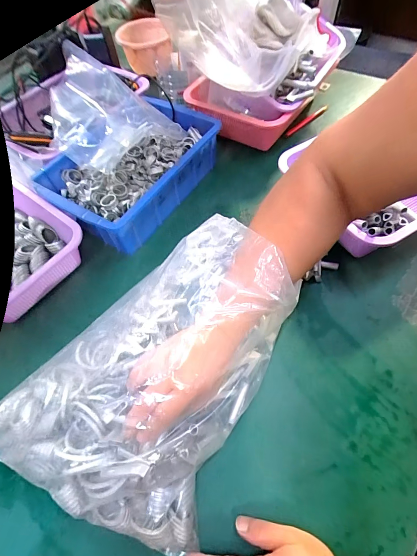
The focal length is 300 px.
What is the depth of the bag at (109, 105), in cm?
53.5
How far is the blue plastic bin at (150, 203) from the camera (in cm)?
53.8
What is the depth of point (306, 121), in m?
0.65
